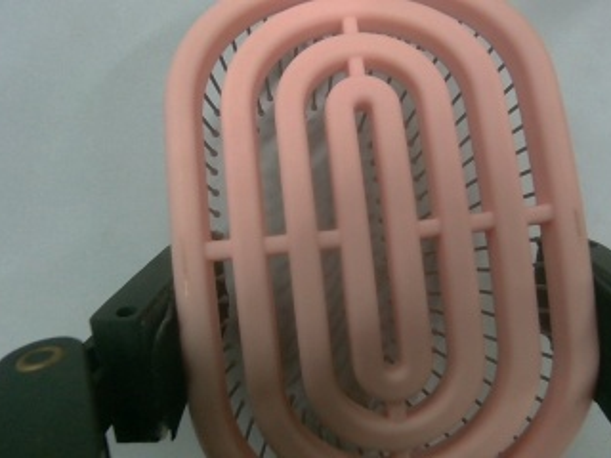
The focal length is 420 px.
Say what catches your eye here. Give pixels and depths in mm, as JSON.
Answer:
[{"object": "brush", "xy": [382, 191], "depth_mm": 70}]

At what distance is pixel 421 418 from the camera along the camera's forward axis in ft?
0.23

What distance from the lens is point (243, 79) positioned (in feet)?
0.23

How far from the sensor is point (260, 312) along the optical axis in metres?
0.07

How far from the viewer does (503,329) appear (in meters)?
0.07

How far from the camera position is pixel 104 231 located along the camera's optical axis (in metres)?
0.11

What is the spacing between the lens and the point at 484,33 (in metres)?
0.07

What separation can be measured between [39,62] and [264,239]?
85mm

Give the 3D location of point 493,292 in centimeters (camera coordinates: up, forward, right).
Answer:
(-1.1, 7.0, 3.3)

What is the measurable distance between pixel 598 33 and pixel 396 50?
0.10 meters

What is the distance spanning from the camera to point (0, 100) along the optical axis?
10.8 cm

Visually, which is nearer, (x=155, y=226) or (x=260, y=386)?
(x=260, y=386)

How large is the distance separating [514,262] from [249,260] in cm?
4.4

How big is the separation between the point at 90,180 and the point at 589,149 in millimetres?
141

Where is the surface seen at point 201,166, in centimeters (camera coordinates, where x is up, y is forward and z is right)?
(1.0, 7.1, -1.7)

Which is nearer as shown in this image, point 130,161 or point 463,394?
point 463,394

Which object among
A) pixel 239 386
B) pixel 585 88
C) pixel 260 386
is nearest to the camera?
pixel 260 386

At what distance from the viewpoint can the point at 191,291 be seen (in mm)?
66
